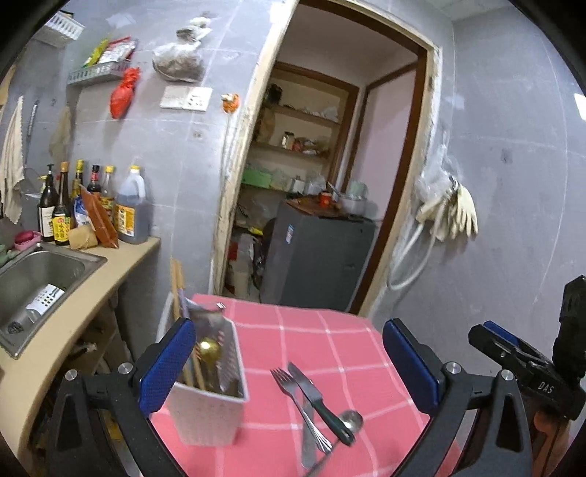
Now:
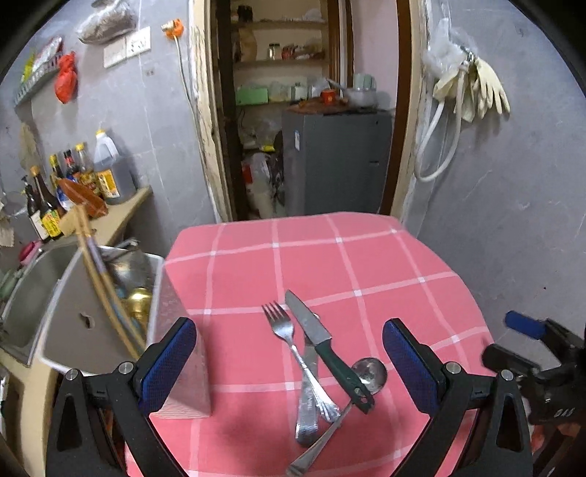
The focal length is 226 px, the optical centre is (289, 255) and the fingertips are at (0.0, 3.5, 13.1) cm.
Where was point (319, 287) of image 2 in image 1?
[313, 362]
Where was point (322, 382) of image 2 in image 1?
[317, 425]
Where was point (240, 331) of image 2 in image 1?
[254, 385]
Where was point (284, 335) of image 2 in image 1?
[289, 392]
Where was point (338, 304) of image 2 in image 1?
[327, 375]
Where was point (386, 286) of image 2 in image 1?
[361, 367]
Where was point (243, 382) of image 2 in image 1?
[258, 421]
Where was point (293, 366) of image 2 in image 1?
[296, 413]
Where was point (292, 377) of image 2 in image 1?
[295, 420]
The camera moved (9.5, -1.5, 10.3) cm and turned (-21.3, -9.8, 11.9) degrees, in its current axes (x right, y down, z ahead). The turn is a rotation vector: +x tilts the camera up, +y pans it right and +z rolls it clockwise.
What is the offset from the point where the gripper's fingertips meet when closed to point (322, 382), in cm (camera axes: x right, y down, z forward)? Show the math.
Match in image 1: (317, 425)
Lens distortion: too large to triangulate
Estimated depth ≈ 21.4 cm
Right of the camera ≈ 3.5 cm
Down from the camera ≈ 13.6 cm
Offset = (right, down, depth) − fingertips = (3.5, 13.6, 21.4) − (0.0, 3.5, 13.1) = (3.5, 10.1, 8.3) cm
Would closing now pinch that exact spot? no
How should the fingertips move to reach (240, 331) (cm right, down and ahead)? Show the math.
Match in image 1: (254, 385)
Lens distortion: large, but it has little effect on this depth
With the camera's turn undone = (254, 385) rotated by (21.3, 9.8, -11.9) degrees = (311, 289)
Disparity in x = 311 − 240 = 71 px
Pixels from centre = 311 − 289 = 22 px
Depth = (focal length × move right − pixels from centre × move ahead) ÷ disparity = (226 × 9.5 − 22 × 10.3) ÷ 71 = (2147 − 226.6) ÷ 71 = 1920.4 ÷ 71 = 27.0 cm
Right of the camera ≈ -6.2 cm
Down from the camera ≈ 9.5 cm
Offset = (right, down, depth) − fingertips = (-6.2, 9.5, 27.0) − (0.0, 3.5, 13.1) = (-6.2, 6.0, 13.9) cm
Would closing now pinch that exact spot? no
